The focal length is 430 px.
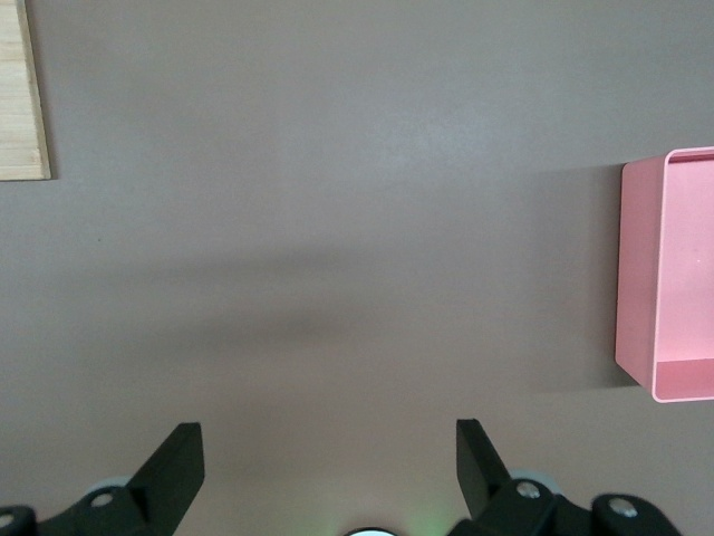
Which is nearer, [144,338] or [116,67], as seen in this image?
[116,67]

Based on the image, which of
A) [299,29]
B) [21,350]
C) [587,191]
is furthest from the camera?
[21,350]

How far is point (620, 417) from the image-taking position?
2.201ft

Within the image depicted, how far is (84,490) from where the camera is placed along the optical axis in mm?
695

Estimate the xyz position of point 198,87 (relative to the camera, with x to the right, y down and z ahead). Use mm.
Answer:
(-221, -249, 586)

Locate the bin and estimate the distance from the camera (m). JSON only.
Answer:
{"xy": [642, 280], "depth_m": 0.569}

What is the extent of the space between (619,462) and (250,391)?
59.8 cm

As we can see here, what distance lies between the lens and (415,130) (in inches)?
23.48

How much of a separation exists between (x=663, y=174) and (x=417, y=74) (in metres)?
0.33

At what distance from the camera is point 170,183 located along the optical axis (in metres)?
0.61

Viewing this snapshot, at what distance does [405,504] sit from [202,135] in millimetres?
647

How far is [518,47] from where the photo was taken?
57.7 centimetres

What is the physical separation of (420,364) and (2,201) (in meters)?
0.65

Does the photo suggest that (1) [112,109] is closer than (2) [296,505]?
Yes

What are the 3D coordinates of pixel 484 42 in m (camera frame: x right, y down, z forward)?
(0.168, -0.304, 0.575)

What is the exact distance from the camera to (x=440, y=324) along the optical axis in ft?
2.12

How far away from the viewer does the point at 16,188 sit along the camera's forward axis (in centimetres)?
60.8

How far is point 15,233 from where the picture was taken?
2.035 ft
